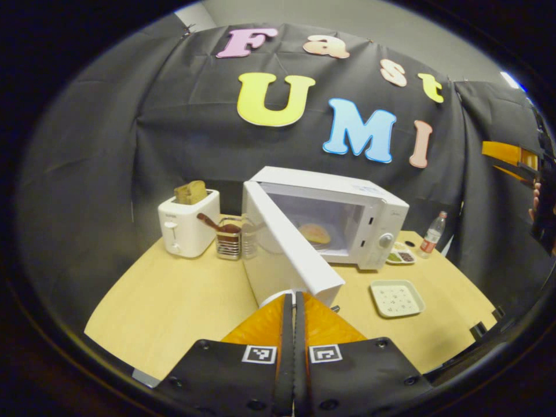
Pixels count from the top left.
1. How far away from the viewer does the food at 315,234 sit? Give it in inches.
The depth is 24.2 inches.
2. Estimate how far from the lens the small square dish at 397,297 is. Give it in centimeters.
Roughly 38.8 centimeters.
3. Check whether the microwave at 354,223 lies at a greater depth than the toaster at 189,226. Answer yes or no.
Yes.
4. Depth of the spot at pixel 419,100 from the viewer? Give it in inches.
Its depth is about 25.9 inches.
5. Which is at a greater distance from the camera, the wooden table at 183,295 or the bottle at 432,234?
I'd go with the bottle.
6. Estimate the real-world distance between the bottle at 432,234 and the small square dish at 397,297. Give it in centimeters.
It comes to 38.7 centimeters.
